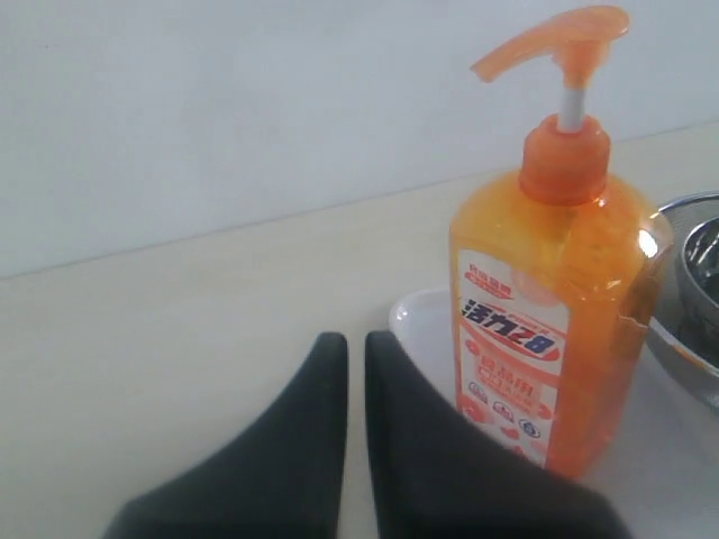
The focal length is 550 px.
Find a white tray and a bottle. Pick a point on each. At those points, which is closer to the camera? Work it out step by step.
White tray: at (657, 472), depth: about 38.1 cm
Bottle: at (560, 249), depth: about 24.3 cm
Comparison: 24.3 < 38.1
Closer: bottle
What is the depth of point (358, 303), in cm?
53.8
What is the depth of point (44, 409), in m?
0.486
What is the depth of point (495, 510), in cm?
6.0
